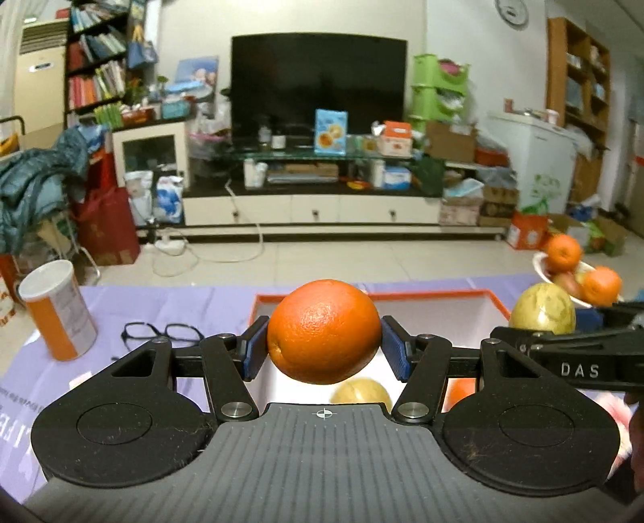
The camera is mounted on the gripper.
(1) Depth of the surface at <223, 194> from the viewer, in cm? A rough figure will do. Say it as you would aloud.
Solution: One hundred forty-four centimetres
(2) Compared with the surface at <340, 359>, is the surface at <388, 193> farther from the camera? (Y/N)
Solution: Y
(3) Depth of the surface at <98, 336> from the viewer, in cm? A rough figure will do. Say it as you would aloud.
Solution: Thirty-five centimetres
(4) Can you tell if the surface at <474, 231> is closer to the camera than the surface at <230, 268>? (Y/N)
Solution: N
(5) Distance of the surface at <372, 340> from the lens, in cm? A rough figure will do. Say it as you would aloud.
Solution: Fourteen centimetres
